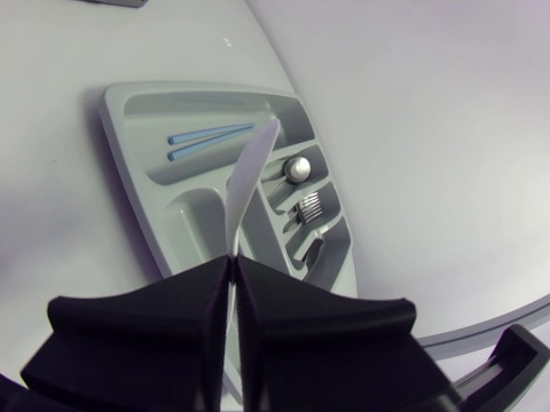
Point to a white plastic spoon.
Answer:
(252,172)

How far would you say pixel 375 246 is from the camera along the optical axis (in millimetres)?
718

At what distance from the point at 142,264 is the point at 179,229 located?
4.5 cm

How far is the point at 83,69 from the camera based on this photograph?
0.15 m

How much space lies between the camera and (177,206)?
0.658 feet

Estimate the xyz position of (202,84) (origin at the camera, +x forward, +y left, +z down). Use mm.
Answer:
(212, 64, -112)

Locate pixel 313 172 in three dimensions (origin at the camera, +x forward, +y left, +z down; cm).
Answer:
(44.9, -6.8, -5.8)

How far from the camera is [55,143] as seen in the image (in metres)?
0.12

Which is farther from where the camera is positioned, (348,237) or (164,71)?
(348,237)

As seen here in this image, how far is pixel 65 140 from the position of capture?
0.426 ft

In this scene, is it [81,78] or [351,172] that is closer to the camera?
[81,78]

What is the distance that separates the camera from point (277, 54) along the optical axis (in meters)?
0.61

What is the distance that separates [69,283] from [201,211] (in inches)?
4.71

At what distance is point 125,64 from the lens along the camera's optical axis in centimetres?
18.6

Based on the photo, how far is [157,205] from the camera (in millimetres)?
154

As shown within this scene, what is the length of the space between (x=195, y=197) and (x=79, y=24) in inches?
7.87

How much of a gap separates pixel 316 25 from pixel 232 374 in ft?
2.35

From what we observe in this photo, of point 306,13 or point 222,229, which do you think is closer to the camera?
point 222,229
